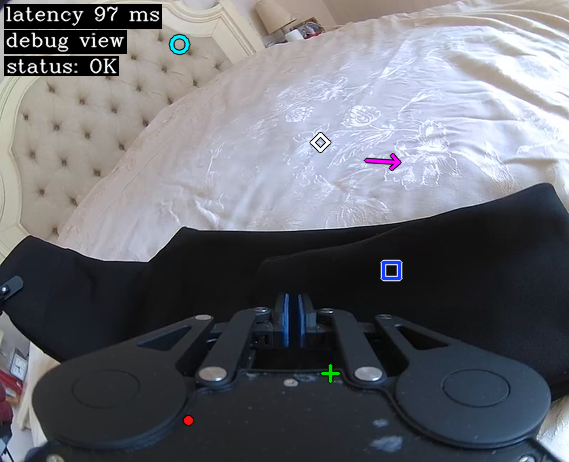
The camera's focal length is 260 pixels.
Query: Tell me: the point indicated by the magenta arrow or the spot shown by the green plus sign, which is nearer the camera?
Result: the spot shown by the green plus sign
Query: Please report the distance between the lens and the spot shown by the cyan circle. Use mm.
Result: 1005 millimeters
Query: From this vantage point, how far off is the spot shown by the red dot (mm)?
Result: 40 millimeters
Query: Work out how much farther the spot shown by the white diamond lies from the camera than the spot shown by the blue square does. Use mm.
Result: 180 millimeters
